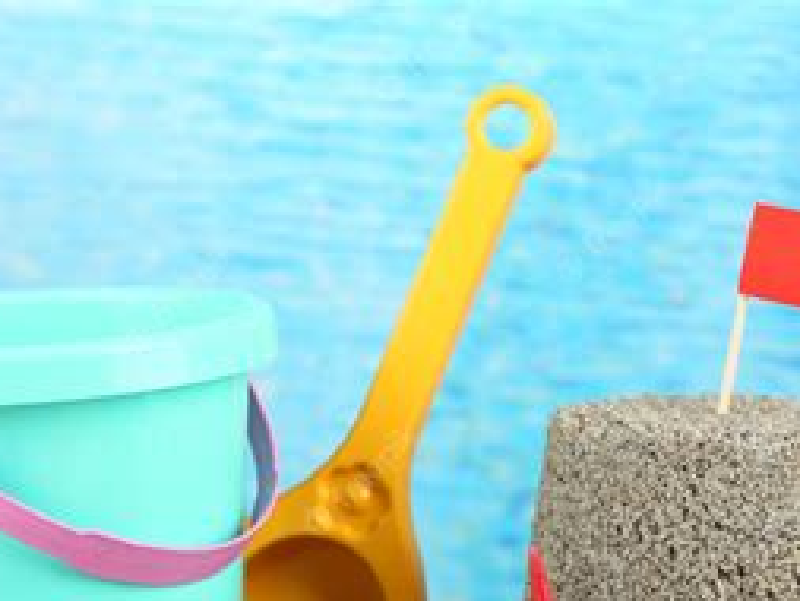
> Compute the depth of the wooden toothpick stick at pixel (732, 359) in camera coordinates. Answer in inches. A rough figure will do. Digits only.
23
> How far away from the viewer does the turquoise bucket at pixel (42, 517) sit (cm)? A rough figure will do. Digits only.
56
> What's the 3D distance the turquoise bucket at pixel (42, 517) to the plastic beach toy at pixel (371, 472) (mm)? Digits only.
135
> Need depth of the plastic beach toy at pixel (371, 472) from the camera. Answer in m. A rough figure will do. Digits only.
0.68
